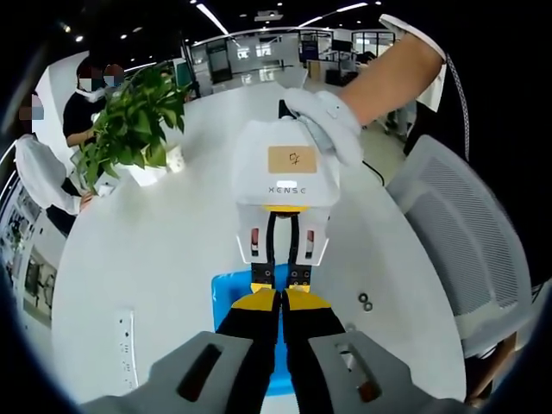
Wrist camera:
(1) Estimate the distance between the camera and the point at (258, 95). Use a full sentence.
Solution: The photo places the point at (258, 95) at a depth of 100.4 cm.
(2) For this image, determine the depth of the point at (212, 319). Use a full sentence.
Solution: The depth at the point at (212, 319) is 22.4 cm.
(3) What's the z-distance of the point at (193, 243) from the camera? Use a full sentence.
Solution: By my estimate, the point at (193, 243) is 31.9 cm from the camera.
